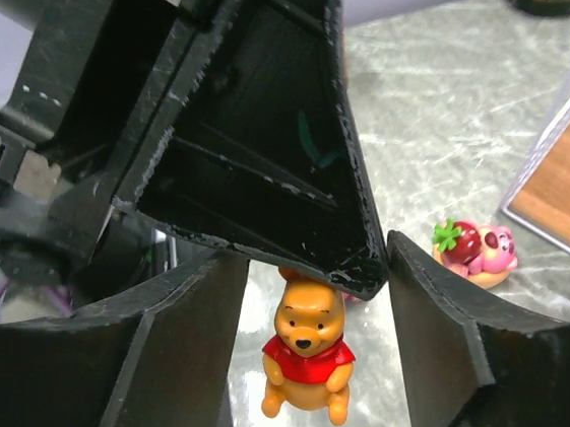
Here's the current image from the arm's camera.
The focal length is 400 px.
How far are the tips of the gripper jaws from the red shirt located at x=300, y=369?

4.5 centimeters

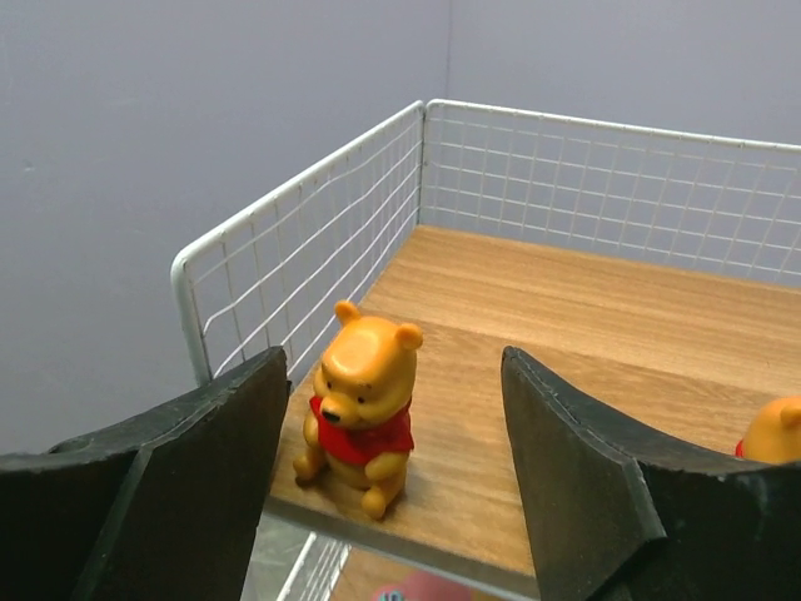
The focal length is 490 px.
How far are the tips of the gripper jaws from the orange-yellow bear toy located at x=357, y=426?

3.8 centimeters

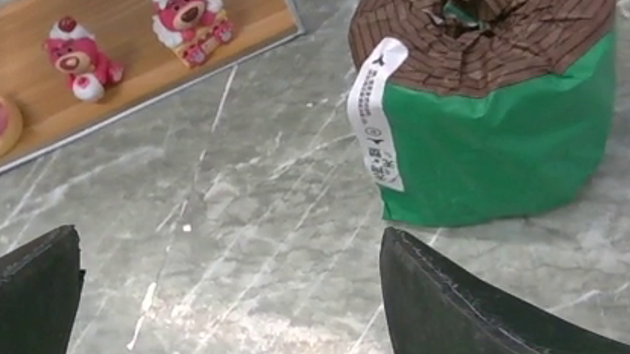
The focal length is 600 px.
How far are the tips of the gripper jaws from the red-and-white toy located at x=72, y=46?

33.7 centimeters

